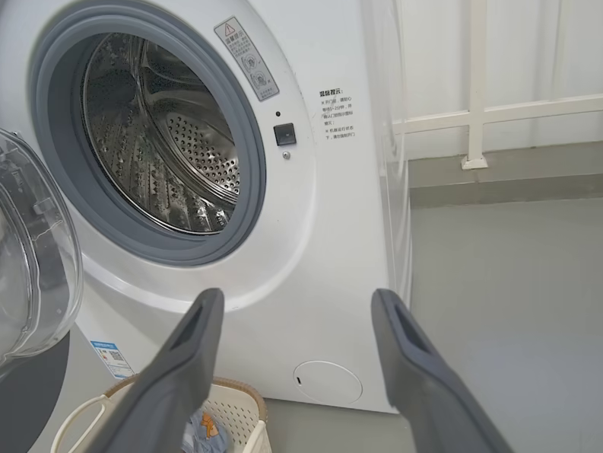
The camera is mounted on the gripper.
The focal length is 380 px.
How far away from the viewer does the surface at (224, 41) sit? 35.4 cm.
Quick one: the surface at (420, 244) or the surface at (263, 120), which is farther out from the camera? The surface at (420, 244).
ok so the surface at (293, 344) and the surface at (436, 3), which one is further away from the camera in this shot The surface at (436, 3).
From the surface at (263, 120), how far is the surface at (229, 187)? 40.5 cm.
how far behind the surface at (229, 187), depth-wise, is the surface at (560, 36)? 14.1 cm.
